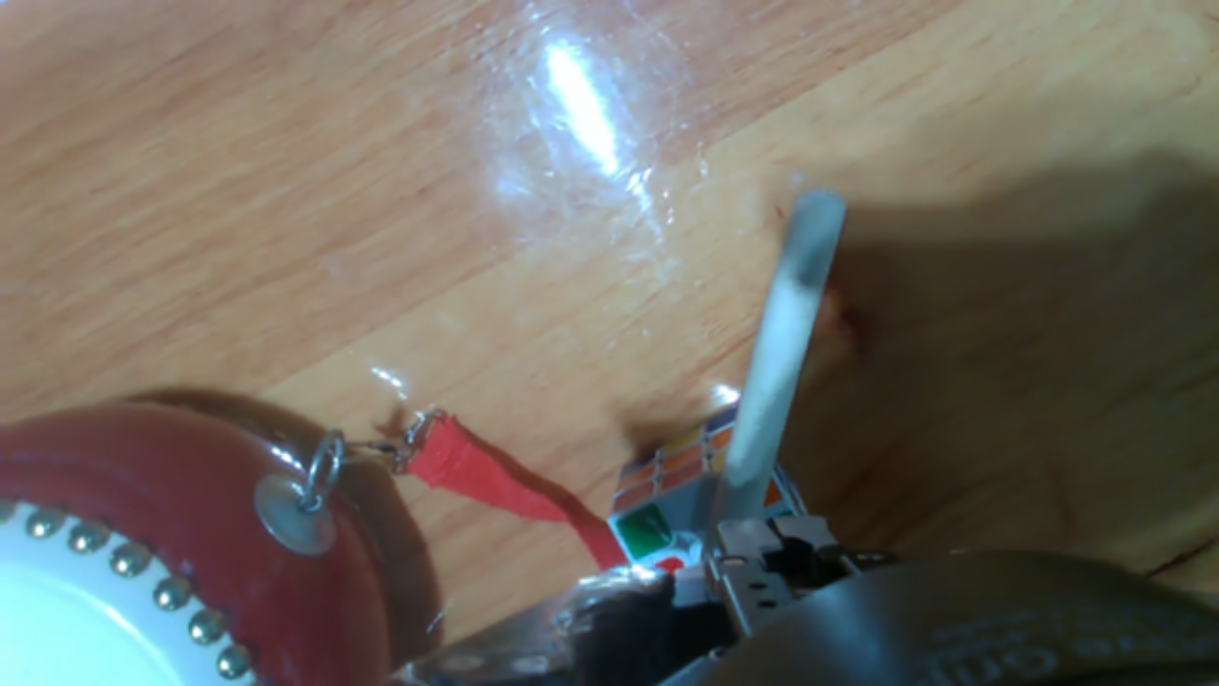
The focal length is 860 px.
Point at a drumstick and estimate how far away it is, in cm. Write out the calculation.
Position in the image: (797, 286)
Edges: (753, 355), (800, 369)
Size in the image = √((800 − 753)² + (369 − 355)²) = 49 px
Real size ≈ 1.4 cm
Depth = focal length × real size ÷ size in the image = 860 × 1.4 ÷ 49 = 24.6 cm
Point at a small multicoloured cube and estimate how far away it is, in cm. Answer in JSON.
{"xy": [671, 479], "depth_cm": 28.0}
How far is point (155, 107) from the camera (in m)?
0.311
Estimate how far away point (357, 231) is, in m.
0.315
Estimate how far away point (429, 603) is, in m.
0.343
